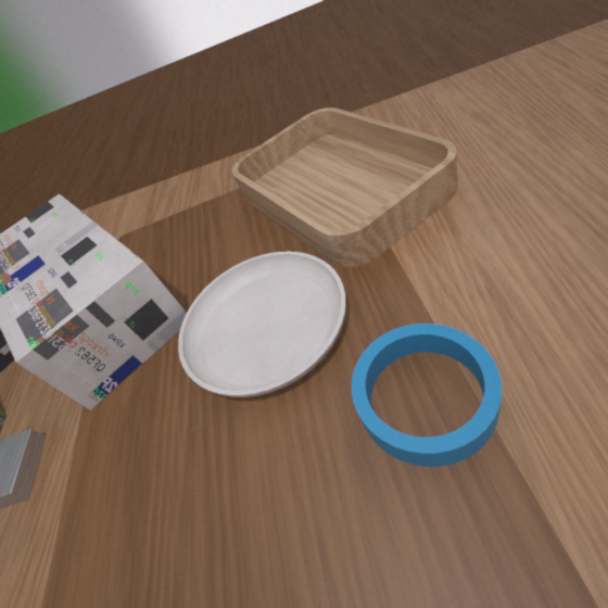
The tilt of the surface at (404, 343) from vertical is 1°.
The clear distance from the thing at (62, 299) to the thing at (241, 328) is 10 millimetres.
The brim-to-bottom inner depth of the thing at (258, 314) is 16 millimetres.
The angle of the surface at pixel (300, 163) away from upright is 90°.
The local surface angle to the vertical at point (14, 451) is 90°.
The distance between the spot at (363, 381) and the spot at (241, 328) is 141 millimetres.
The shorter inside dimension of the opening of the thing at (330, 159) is 149 millimetres.
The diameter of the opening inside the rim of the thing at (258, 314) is 149 millimetres.
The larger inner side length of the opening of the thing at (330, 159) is 225 millimetres.
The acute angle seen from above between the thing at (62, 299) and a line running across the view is 46°.
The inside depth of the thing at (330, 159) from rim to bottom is 33 millimetres.
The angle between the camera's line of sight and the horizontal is 46°.
